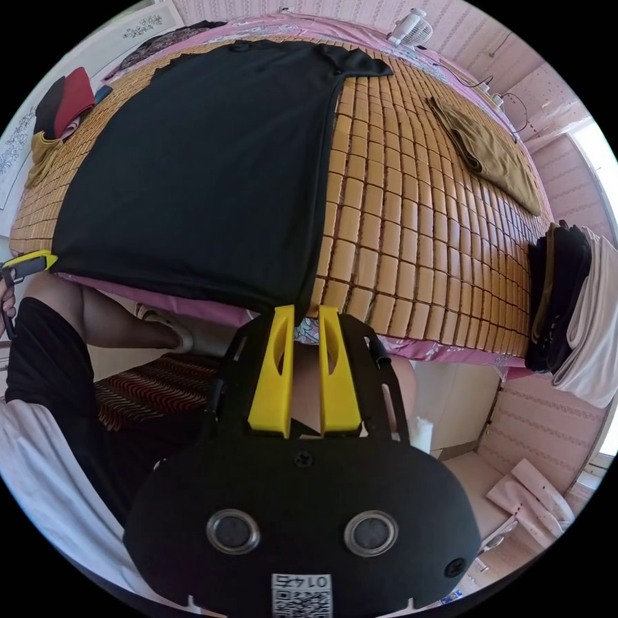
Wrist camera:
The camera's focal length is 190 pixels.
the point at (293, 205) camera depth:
16.9 centimetres
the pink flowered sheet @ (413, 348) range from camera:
21.9 centimetres
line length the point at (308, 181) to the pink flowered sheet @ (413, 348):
22.7 centimetres
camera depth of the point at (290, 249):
16.7 centimetres
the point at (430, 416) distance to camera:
82.8 centimetres
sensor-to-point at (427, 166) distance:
19.8 centimetres
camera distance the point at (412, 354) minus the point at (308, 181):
5.5 centimetres
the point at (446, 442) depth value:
83.5 centimetres
